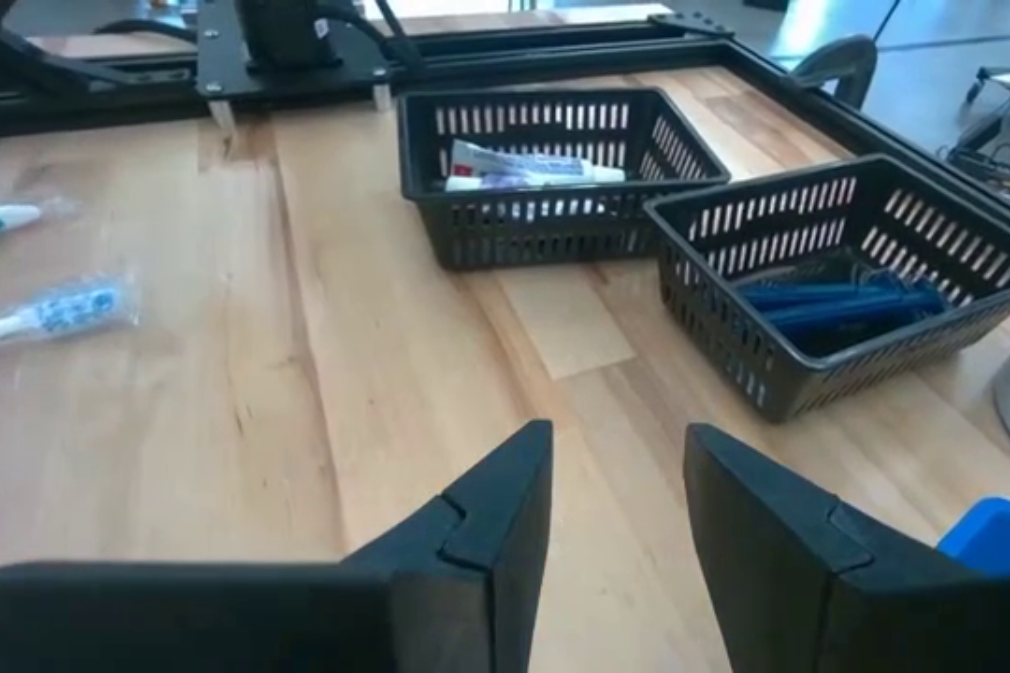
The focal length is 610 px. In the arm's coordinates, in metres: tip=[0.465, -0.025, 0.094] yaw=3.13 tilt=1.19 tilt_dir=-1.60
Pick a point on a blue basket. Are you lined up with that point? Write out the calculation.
Blue basket: pixel (999, 541)
Going straight down, the gripper lands at: (589, 662)
Error right in the image ≈ 0.110 m
Error up in the image ≈ 0.017 m
Image right, in the arm's axes = (cos(yaw), sin(yaw)) = (cos(3.13), sin(3.13)) = (-1.000, 0.012)
Image up, in the arm's axes = (-sin(yaw), cos(yaw)) = (-0.012, -1.000)
Move = error right × image right + error up × image up = 0.110 × (-1.000, 0.012) + 0.017 × (-0.012, -1.000) = (-0.110, -0.016) m
Target = tip + move = (0.465, -0.025) + (-0.110, -0.016) = (0.355, -0.041) m
Distance to move = √((-0.110)² + (-0.016)²) = 0.111 m
Lined up (within 0.02 m)? 0.111 ≥ 0.02, so no
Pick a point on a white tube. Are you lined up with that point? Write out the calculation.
White tube: pixel (476, 159)
Going straight down, the gripper lands at: (589, 662)
Error right in the image ≈ -0.063 m
Error up in the image ≈ 0.250 m
Image right, in the arm's axes = (cos(yaw), sin(yaw)) = (cos(3.13), sin(3.13)) = (-1.000, 0.012)
Image up, in the arm's axes = (-sin(yaw), cos(yaw)) = (-0.012, -1.000)
Move = error right × image right + error up × image up = -0.063 × (-1.000, 0.012) + 0.250 × (-0.012, -1.000) = (0.060, -0.251) m
Target = tip + move = (0.465, -0.025) + (0.060, -0.251) = (0.525, -0.276) m
Distance to move = √(0.060² + (-0.251)²) = 0.258 m
Lined up (within 0.02 m)? 0.258 ≥ 0.02, so no
